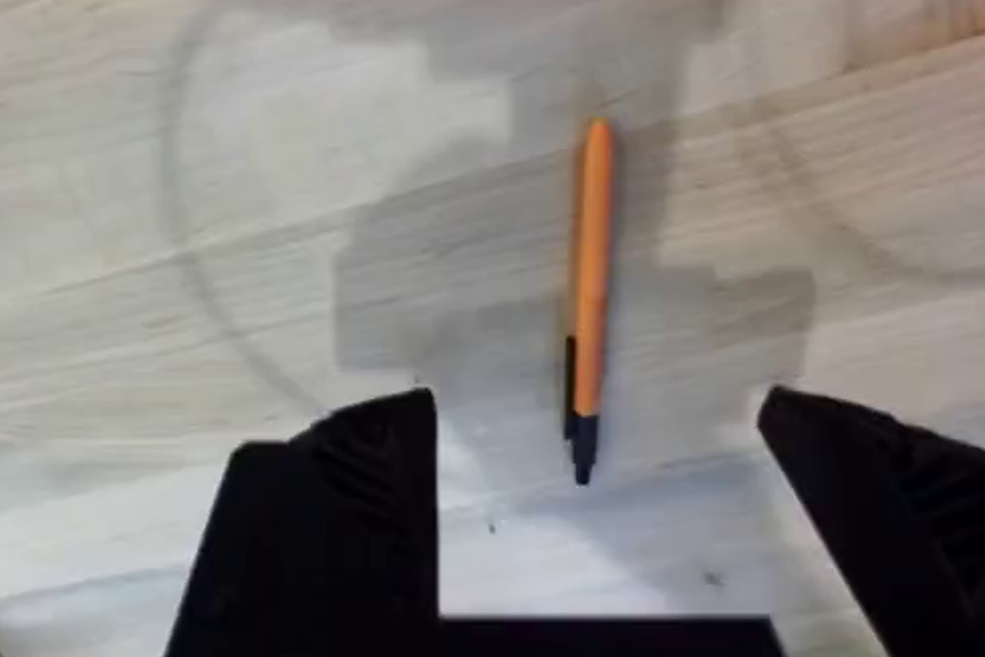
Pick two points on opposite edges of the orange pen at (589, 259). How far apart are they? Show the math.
True size ~ 14.6 cm
Edge pixels: (577, 482), (598, 120)
Apparent size = sqrt((598 - 577)**2 + (482 - 120)**2) = 363 px
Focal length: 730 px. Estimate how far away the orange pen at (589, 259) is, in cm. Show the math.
Distance from the camera = focal length * true size / apparent size = 730 * 14.6 / 363 = 29.4 cm
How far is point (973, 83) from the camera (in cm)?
25.3
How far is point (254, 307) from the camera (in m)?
0.300
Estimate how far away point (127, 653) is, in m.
0.372
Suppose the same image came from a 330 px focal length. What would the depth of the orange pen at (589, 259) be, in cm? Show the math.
Distance from the camera = focal length * true size / apparent size = 330 * 14.6 / 363 = 13.3 cm
